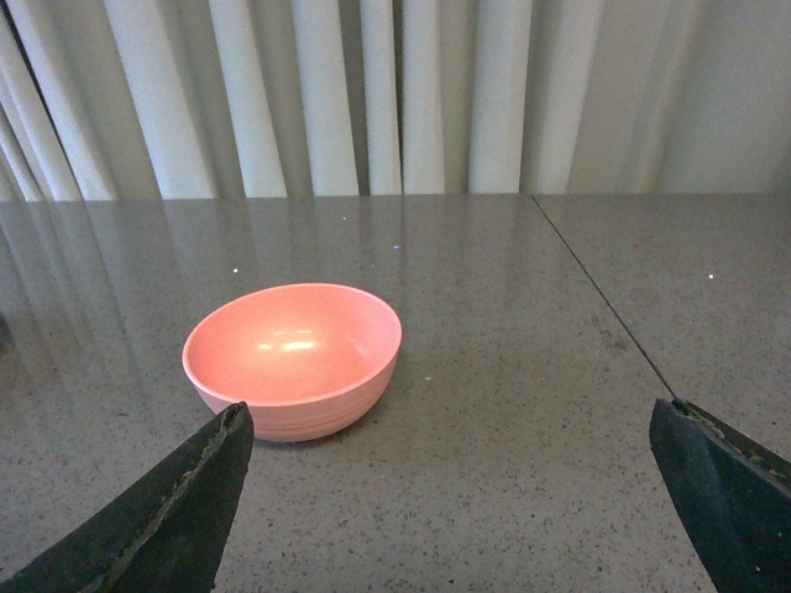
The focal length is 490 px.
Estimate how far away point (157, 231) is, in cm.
60.9
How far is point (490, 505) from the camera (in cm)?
25.9
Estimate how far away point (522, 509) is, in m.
0.257
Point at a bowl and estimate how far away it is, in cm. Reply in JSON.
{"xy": [305, 352], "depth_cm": 37.6}
